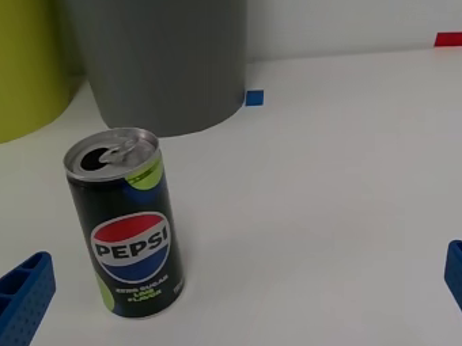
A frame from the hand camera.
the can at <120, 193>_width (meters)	0.048
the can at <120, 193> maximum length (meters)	0.111
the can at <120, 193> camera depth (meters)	0.275
